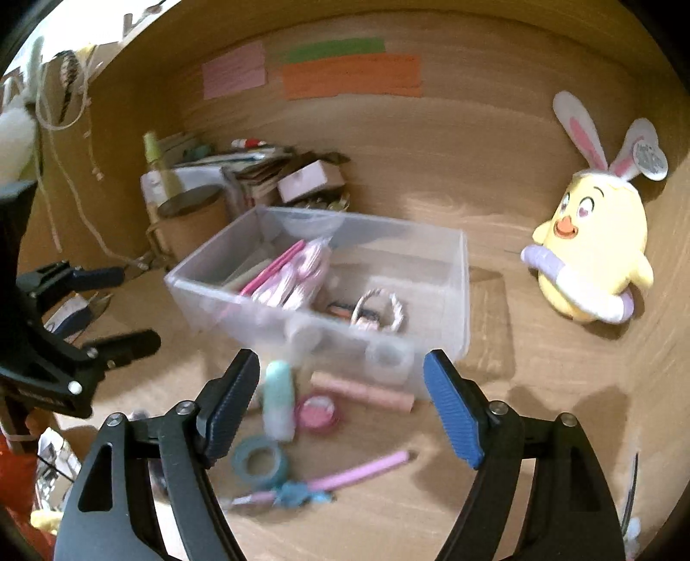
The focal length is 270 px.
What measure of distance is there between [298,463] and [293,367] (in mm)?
88

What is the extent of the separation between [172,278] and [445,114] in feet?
1.210

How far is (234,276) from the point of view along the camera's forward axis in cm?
30.3

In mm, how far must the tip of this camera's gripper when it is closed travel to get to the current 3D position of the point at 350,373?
81

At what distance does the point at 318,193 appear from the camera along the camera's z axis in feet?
1.166

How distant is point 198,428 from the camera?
2.50 inches

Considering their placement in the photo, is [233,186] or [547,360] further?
[233,186]

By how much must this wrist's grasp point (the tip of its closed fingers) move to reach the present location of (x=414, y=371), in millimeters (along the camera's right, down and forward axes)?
(50, 21, 42)

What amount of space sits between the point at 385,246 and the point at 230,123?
0.362 m

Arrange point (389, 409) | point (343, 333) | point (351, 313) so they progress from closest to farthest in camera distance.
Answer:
point (343, 333), point (389, 409), point (351, 313)

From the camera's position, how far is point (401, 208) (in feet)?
1.249

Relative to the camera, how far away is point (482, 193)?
0.318 metres

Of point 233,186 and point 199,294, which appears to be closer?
point 199,294

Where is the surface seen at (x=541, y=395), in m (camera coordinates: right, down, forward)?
(0.181, 0.097, 0.174)

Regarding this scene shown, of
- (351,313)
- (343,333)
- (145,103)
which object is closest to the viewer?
(343,333)

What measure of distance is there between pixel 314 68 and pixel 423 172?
0.734ft

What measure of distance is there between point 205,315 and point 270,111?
1.089ft

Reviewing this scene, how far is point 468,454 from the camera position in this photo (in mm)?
62

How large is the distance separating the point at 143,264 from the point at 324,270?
326mm

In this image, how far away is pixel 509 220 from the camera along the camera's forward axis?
1.055 ft

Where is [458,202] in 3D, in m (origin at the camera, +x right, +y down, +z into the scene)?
(0.170, -0.121, 0.342)

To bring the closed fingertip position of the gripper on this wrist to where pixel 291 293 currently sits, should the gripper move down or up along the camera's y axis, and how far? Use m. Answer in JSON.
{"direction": "up", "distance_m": 0.031}

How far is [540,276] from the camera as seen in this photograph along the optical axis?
0.246 m

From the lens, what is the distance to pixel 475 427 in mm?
64

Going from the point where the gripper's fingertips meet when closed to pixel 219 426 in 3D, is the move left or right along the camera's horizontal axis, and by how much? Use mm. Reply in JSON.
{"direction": "left", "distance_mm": 38}

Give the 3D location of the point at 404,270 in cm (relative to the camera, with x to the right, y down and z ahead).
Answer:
(7.6, -1.9, 30.5)
